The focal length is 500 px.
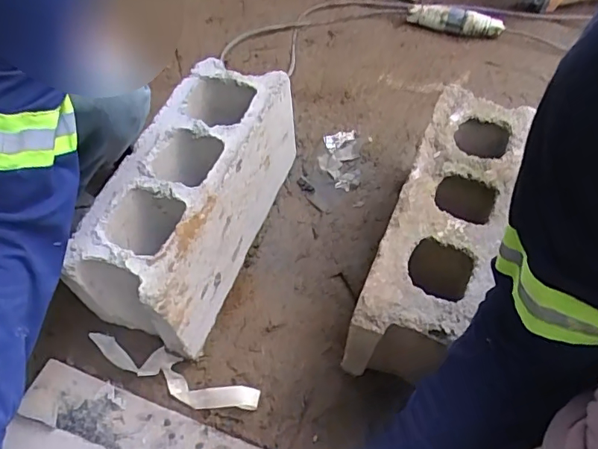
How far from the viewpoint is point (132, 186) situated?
621 millimetres

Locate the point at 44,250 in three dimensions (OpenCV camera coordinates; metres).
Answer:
(-0.247, 0.025, 0.485)

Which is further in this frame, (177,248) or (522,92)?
(522,92)

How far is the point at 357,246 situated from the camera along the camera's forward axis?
0.795 meters

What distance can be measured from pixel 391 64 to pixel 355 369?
716 millimetres

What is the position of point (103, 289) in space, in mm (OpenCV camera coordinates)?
(-239, 79, 609)

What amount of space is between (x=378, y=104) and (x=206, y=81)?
15.64 inches

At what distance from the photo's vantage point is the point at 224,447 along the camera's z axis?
2.020 ft

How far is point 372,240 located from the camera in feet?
2.638

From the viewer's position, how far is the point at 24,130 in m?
0.428

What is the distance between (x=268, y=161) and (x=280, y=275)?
176 mm

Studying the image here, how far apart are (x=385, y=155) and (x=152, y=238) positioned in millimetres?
454

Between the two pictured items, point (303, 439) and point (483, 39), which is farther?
point (483, 39)

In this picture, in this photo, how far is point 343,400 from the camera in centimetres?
66.5

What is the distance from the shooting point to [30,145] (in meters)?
0.440

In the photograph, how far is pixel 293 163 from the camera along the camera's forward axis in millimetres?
876

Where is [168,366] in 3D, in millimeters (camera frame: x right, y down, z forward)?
(-180, 195, 685)

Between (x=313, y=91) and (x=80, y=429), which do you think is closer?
(x=80, y=429)

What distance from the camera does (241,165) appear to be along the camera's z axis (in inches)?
25.68

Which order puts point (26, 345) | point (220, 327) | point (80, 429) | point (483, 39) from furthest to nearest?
point (483, 39)
point (220, 327)
point (80, 429)
point (26, 345)

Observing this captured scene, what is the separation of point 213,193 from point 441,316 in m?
0.303

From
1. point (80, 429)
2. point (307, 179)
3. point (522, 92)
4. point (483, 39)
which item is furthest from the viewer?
point (483, 39)

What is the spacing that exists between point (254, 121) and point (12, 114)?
1.060 ft
